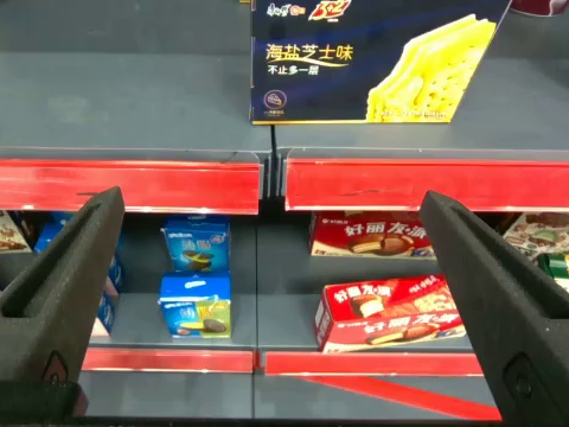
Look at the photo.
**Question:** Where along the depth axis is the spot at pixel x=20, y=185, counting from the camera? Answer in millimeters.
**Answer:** 259 mm

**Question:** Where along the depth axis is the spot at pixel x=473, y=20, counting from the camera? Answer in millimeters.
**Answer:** 243 mm

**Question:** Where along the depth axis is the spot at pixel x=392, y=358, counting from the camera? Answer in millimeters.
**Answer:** 585 mm

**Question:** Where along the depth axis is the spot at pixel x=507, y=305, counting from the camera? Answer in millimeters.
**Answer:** 87 mm

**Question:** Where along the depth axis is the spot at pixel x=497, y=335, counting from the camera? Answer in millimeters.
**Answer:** 92 mm

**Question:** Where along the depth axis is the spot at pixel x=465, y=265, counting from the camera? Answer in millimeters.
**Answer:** 105 mm

